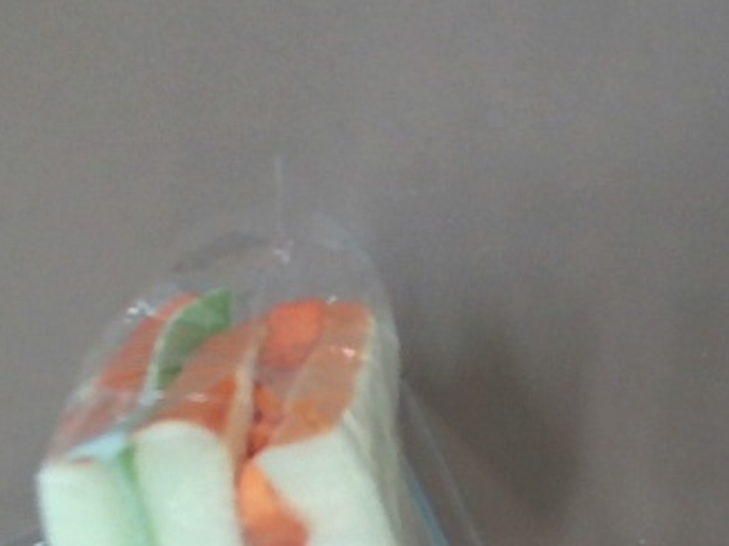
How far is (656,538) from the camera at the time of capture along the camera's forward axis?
32.9cm

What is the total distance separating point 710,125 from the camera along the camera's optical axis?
352 mm

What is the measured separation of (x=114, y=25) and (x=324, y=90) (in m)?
0.101

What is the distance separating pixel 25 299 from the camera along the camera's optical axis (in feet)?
1.270

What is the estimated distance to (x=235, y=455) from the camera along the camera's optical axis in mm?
123

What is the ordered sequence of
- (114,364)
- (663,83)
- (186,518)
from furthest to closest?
1. (663,83)
2. (114,364)
3. (186,518)

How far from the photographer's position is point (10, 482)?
14.76 inches

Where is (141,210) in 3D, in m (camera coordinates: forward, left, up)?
(0.385, 0.097, 0.026)

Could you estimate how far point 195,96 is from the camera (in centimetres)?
38.9

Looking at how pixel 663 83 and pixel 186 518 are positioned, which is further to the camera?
pixel 663 83

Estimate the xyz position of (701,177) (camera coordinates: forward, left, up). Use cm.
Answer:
(34.9, -13.7, 3.9)

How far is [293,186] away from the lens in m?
0.376

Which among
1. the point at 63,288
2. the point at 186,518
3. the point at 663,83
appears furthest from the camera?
the point at 63,288

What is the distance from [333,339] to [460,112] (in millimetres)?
233

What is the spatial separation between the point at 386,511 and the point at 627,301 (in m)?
0.247

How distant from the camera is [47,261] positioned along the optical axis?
1.274 feet

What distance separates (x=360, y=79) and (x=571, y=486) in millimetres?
193

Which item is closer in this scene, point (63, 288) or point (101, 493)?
point (101, 493)

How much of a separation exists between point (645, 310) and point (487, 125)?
0.332 ft

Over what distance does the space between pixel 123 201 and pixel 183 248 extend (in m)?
0.035

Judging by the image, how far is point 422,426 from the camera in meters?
0.350

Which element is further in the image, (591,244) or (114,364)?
(591,244)

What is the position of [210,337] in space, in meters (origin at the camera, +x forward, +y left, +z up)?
(0.159, 0.028, -0.012)
